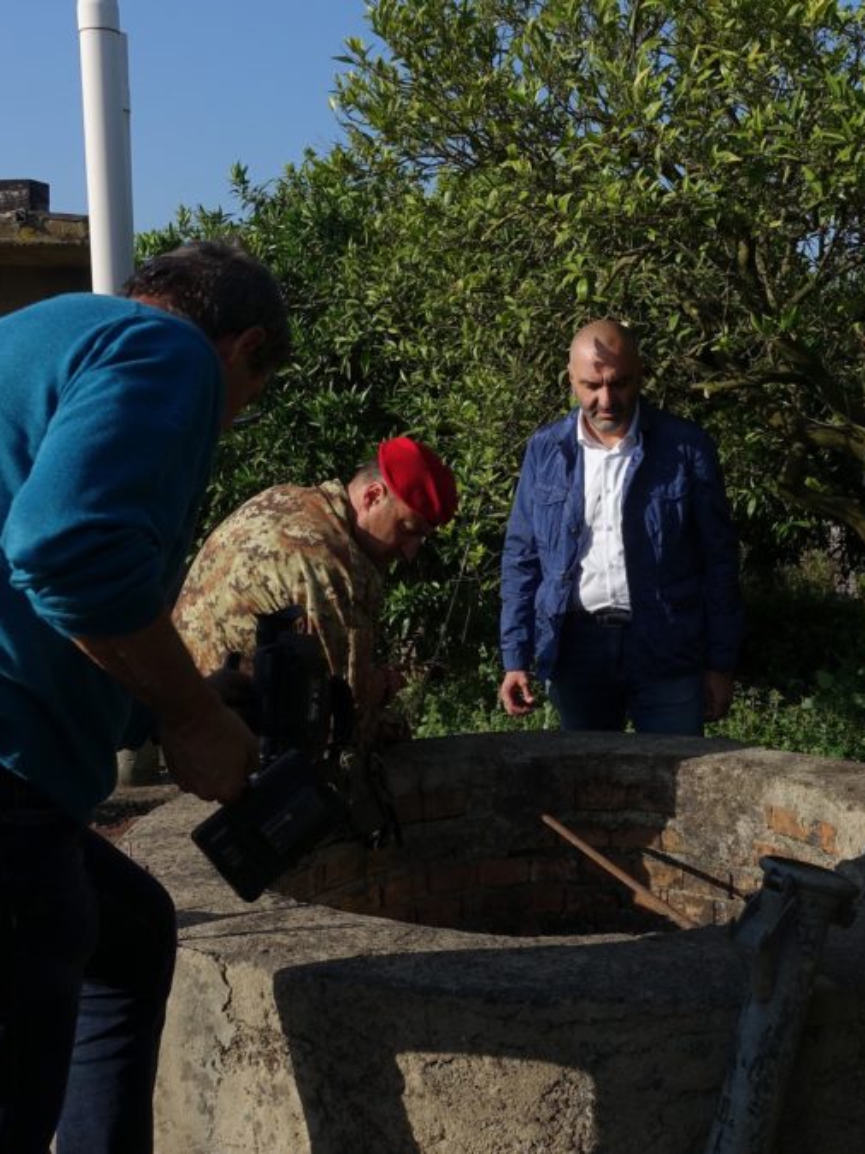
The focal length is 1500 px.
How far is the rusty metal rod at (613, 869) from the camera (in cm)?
327.2
